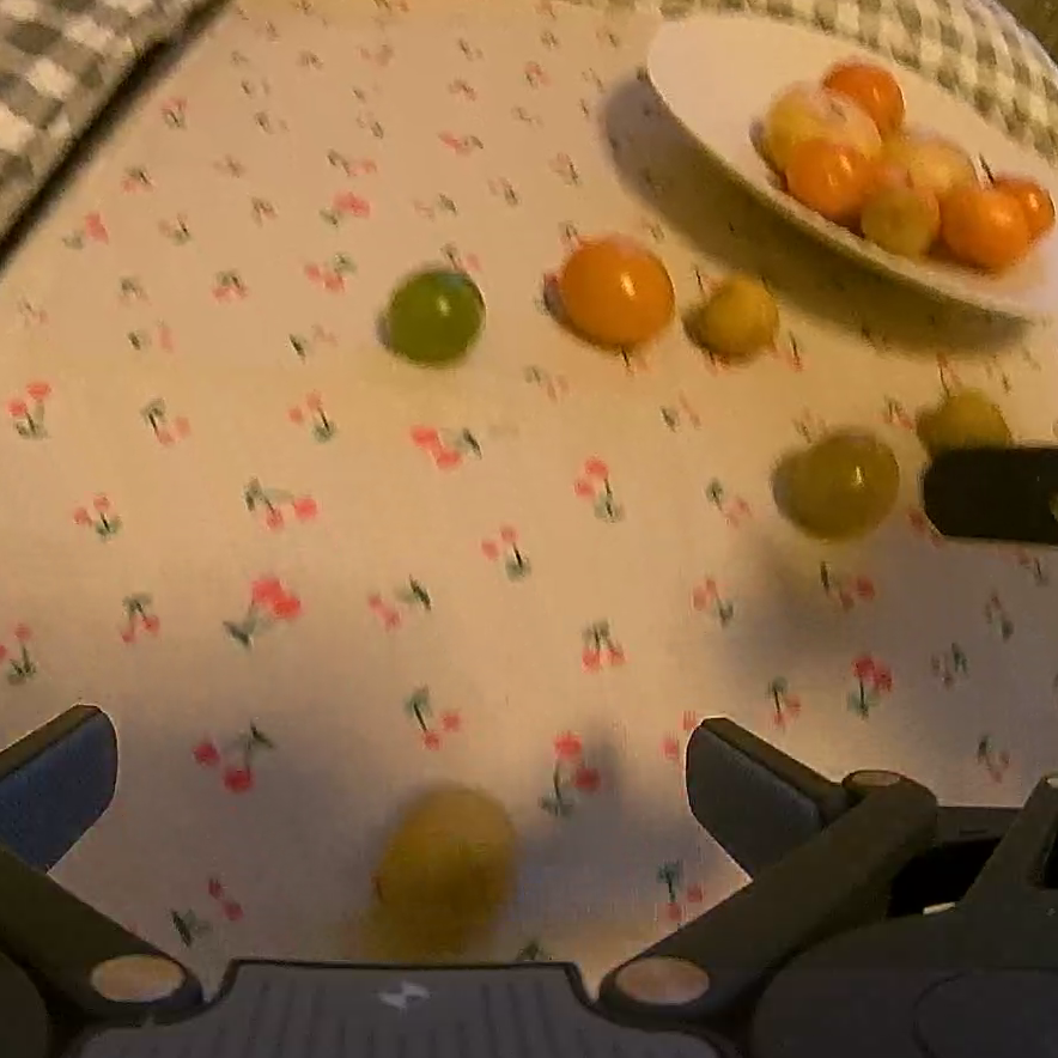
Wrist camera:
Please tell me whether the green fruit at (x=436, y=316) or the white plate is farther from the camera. white plate
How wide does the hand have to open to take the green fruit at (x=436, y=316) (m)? 0.026
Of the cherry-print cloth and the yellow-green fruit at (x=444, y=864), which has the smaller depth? yellow-green fruit
